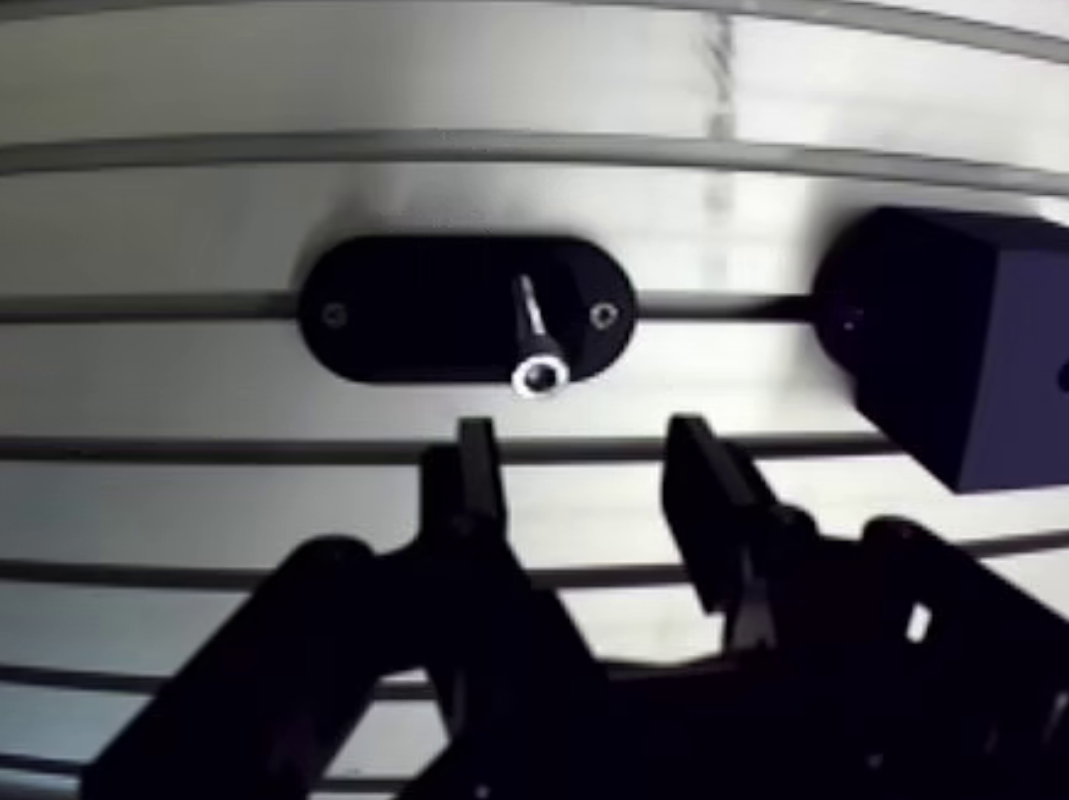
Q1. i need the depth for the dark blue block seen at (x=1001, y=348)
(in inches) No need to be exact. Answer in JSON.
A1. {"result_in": 9}

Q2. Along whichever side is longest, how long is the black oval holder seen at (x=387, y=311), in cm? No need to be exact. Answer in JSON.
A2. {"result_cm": 10}

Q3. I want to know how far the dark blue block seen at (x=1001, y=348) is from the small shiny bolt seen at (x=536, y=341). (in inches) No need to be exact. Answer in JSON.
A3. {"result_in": 5}

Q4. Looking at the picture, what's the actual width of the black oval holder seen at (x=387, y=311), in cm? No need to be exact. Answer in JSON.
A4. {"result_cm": 4}

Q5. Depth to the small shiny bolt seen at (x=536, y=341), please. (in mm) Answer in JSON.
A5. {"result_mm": 250}

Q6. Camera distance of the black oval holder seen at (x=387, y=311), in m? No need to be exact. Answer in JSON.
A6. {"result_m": 0.28}

